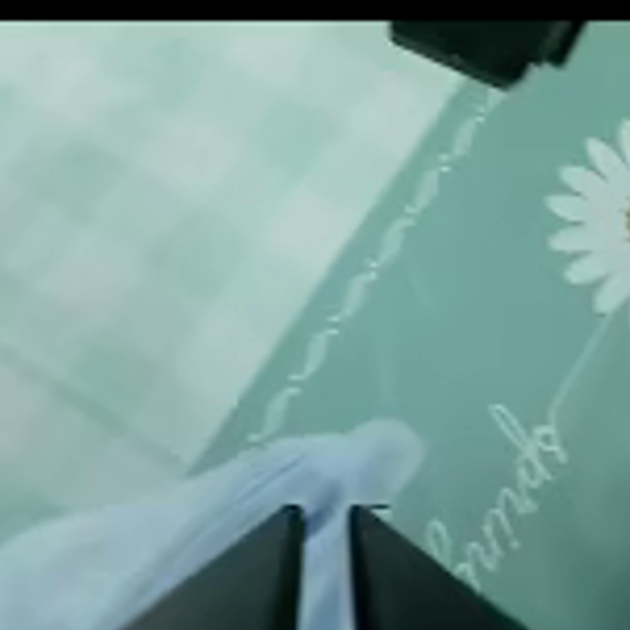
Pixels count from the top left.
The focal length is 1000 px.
> distance from camera to the surface at (x=323, y=335), in mm? No need to be exact. Just the number.
495
> Based on this photo, what's the distance between the surface at (x=523, y=206) and the surface at (x=415, y=93), in mm? No need to be exact. Just the number.
85
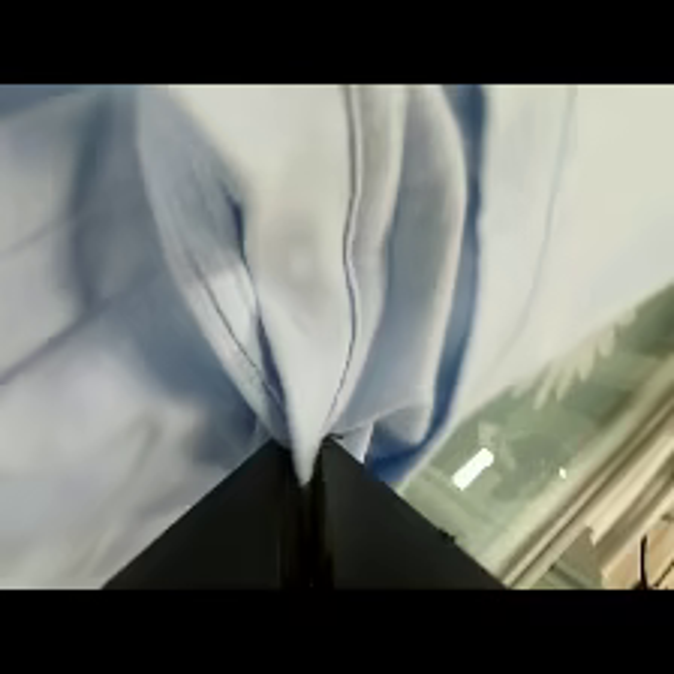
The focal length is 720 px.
> distance from camera to the surface at (x=591, y=546), in mm? No need to be exact. Just the number.
454
> Based on this photo, what's the distance between the surface at (x=510, y=446) and the surface at (x=576, y=476), in mm? No need to be exact. Just the number.
117
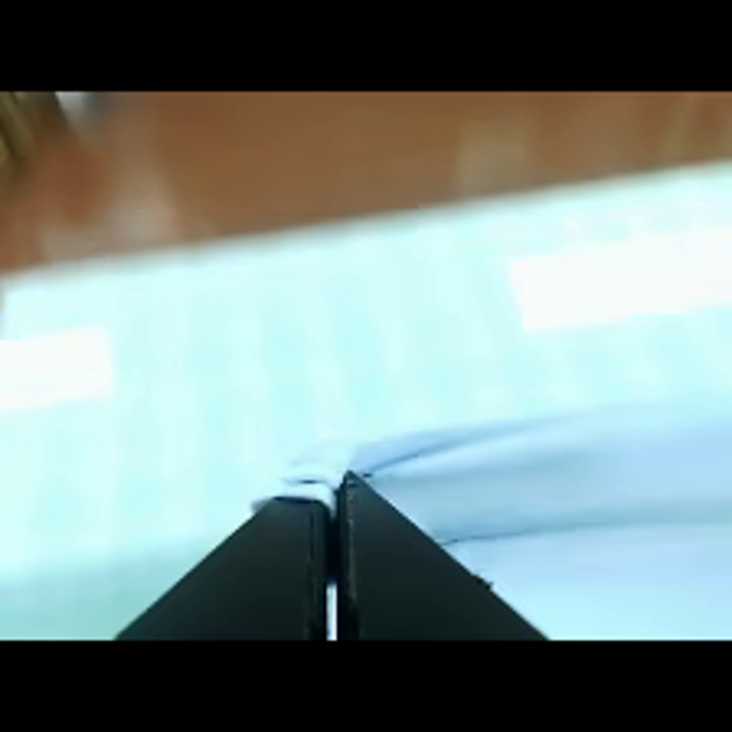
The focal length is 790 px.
> distance from camera to the surface at (x=348, y=413), in mm? No need to be exact. Just the number.
767
> Based on this photo, what's the distance between the surface at (x=348, y=413) and the surface at (x=557, y=174), in mm? No need to be exact. Just the number.
399
